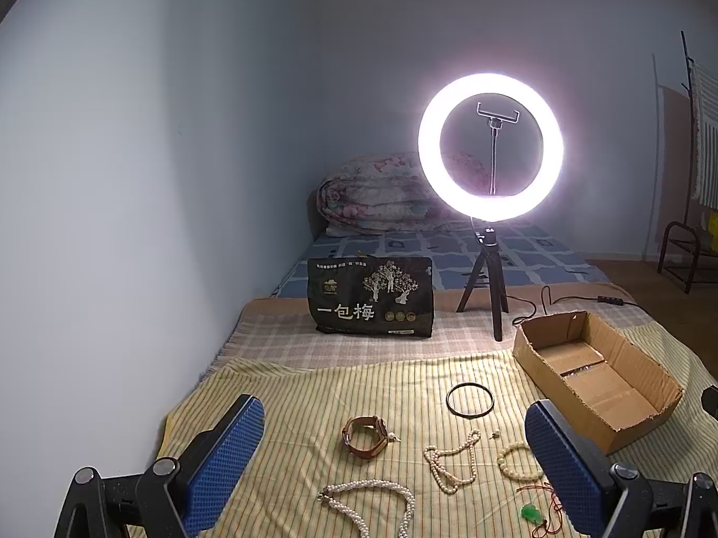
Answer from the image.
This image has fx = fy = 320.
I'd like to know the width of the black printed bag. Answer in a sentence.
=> The real-world width of the black printed bag is close to 0.143 meters.
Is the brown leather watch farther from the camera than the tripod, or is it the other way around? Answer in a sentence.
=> When the brown leather watch and the tripod are compared by camera distance, the farther is the tripod.
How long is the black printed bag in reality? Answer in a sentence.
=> Taking its longest dimension, the black printed bag measures about 0.237 meters.
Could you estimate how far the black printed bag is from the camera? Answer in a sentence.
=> Along the camera's viewing axis, the black printed bag is 0.592 meters out.
